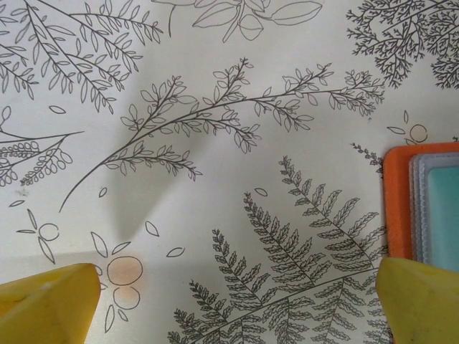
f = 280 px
### The gripper tips — how far from the teal credit card @ <443, 179>? Tell me briefly.
That's about 8.2 centimeters.

